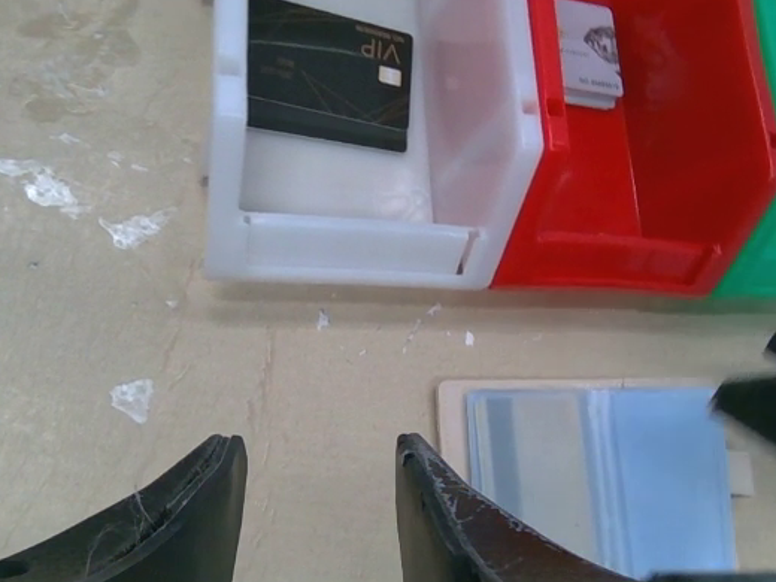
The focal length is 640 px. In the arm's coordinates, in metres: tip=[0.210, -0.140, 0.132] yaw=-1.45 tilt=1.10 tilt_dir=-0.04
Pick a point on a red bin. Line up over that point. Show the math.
Red bin: at (660, 172)
Spot straight below the gripper: (241, 471)
Gap right in the picture: about 0.202 m
Gap up in the picture: about 0.153 m
Picture right, in the arm's axes = (cos(yaw), sin(yaw)) = (cos(-1.45), sin(-1.45)) = (0.121, -0.993)
Picture up, in the arm's axes = (-sin(yaw), cos(yaw)) = (0.993, 0.121)
Move = gap right * picture right + gap up * picture up = 0.202 * (0.121, -0.993) + 0.153 * (0.993, 0.121) = (0.176, -0.182) m
Goal = tip + move = (0.210, -0.140) + (0.176, -0.182) = (0.386, -0.322) m
Length of the move = sqrt(0.176^2 + (-0.182)^2) = 0.253 m
Lined up to begin with (within 0.02 m)? 0.253 >= 0.02, so no
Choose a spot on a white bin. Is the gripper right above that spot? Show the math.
White bin: at (427, 242)
Spot straight below the gripper: (241, 471)
Gap right in the picture: about 0.062 m
Gap up in the picture: about 0.088 m
Picture right, in the arm's axes = (cos(yaw), sin(yaw)) = (cos(-1.45), sin(-1.45)) = (0.121, -0.993)
Picture up, in the arm's axes = (-sin(yaw), cos(yaw)) = (0.993, 0.121)
Move = gap right * picture right + gap up * picture up = 0.062 * (0.121, -0.993) + 0.088 * (0.993, 0.121) = (0.095, -0.051) m
Goal = tip + move = (0.210, -0.140) + (0.095, -0.051) = (0.305, -0.191) m
Length of the move = sqrt(0.095^2 + (-0.051)^2) = 0.108 m
Lined up (within 0.02 m)? 0.108 >= 0.02, so no
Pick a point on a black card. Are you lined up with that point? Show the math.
Black card: at (330, 63)
Spot straight below the gripper: (241, 471)
Gap right in the picture: about 0.030 m
Gap up in the picture: about 0.188 m
Picture right, in the arm's axes = (cos(yaw), sin(yaw)) = (cos(-1.45), sin(-1.45)) = (0.121, -0.993)
Picture up, in the arm's axes = (-sin(yaw), cos(yaw)) = (0.993, 0.121)
Move = gap right * picture right + gap up * picture up = 0.030 * (0.121, -0.993) + 0.188 * (0.993, 0.121) = (0.190, -0.007) m
Goal = tip + move = (0.210, -0.140) + (0.190, -0.007) = (0.400, -0.147) m
Length of the move = sqrt(0.190^2 + (-0.007)^2) = 0.190 m
Lined up (within 0.02 m)? 0.190 >= 0.02, so no
